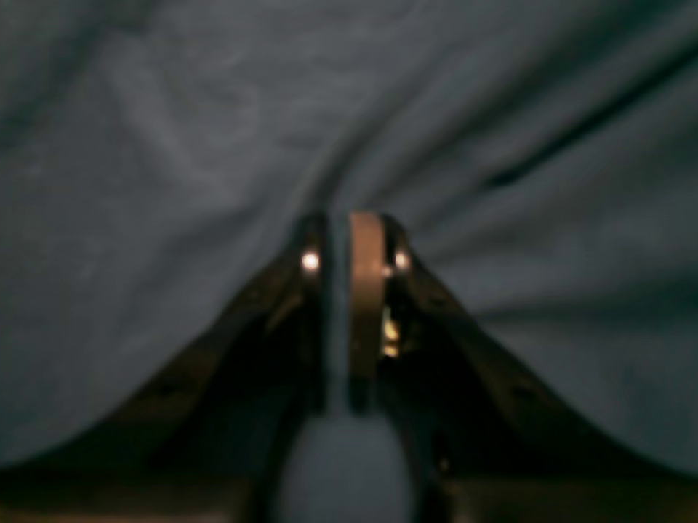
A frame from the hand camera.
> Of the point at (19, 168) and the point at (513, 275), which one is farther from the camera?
the point at (19, 168)
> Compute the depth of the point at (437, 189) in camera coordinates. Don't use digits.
thirteen centimetres
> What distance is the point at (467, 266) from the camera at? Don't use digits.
twelve centimetres
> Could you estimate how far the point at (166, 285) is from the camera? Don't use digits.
thirteen centimetres
